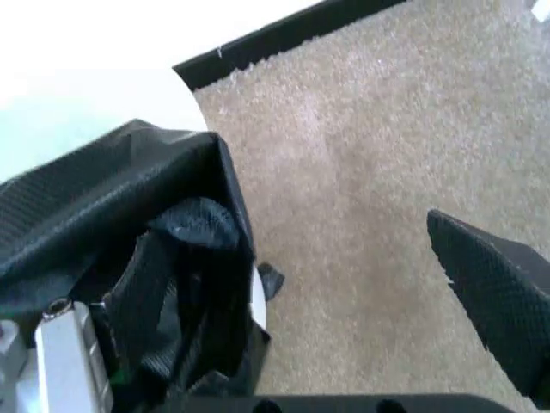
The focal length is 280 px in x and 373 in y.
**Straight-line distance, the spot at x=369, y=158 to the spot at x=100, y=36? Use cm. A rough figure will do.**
~46 cm

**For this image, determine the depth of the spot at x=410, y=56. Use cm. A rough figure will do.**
~49 cm

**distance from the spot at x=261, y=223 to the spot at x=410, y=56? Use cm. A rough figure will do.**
~34 cm

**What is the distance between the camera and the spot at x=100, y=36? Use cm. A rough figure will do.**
~45 cm

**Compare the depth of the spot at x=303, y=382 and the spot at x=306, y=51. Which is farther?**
the spot at x=306, y=51

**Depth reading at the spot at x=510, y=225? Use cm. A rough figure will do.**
~37 cm

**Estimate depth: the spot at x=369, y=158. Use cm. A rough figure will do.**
~44 cm

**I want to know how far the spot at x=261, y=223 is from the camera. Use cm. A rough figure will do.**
~45 cm

